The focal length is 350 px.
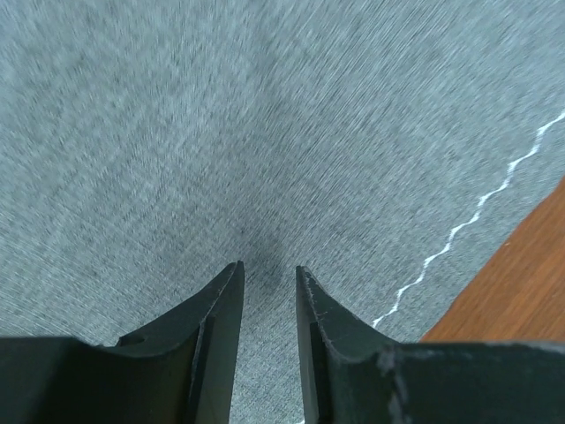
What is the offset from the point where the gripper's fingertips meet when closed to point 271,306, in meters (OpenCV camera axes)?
(-0.001, 0.023, 0.031)

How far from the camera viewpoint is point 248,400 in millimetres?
193

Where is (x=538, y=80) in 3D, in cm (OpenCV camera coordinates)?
(12.3, -6.6, 16.7)

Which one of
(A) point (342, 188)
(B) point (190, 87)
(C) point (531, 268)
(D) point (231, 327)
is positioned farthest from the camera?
(C) point (531, 268)

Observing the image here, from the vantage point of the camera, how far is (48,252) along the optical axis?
0.515 feet

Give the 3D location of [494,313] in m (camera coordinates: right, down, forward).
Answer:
(0.123, 0.059, 0.203)

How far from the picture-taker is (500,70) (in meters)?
0.163

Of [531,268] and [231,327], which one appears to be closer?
[231,327]

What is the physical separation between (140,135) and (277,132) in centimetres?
6.0

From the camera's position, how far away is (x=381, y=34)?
15.2 cm

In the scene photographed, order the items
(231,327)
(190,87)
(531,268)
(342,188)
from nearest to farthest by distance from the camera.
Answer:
(231,327) → (190,87) → (342,188) → (531,268)

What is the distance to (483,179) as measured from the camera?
0.177 metres

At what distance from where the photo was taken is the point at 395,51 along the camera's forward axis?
0.155m

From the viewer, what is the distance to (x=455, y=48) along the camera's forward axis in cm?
15.8

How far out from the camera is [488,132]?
0.560 ft

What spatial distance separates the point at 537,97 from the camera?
17.0 cm

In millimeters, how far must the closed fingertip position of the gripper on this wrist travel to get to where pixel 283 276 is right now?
29

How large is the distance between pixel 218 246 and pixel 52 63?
0.337ft

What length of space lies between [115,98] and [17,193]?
0.060m

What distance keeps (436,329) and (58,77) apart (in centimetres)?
22.8

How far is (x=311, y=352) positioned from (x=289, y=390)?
0.461ft

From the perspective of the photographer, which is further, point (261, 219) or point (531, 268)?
point (531, 268)

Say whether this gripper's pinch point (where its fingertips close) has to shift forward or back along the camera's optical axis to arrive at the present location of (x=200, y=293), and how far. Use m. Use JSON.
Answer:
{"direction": "back", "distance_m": 0.042}

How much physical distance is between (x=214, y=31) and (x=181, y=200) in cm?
7.5

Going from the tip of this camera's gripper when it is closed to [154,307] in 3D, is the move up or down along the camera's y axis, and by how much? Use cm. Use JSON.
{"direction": "down", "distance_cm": 2.2}

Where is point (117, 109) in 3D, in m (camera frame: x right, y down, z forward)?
(-0.073, -0.045, 0.146)

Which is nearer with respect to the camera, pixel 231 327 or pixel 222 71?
pixel 231 327
